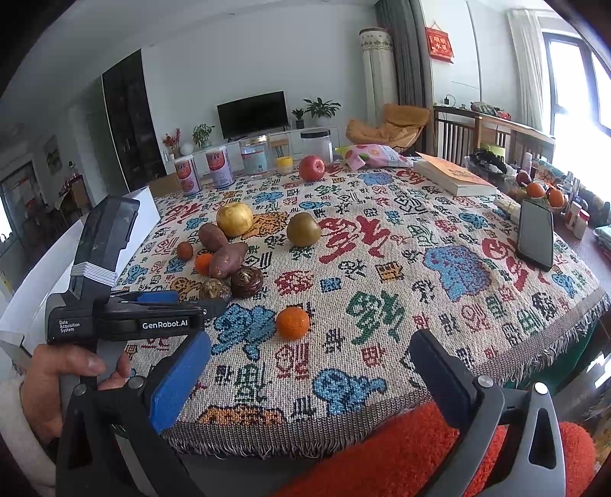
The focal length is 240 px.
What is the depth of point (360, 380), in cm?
18.1
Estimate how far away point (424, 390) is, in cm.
16.0
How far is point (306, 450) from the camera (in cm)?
14.3
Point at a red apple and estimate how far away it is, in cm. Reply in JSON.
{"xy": [310, 166], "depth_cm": 53.8}
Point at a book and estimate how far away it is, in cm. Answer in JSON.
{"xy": [450, 176], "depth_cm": 44.0}
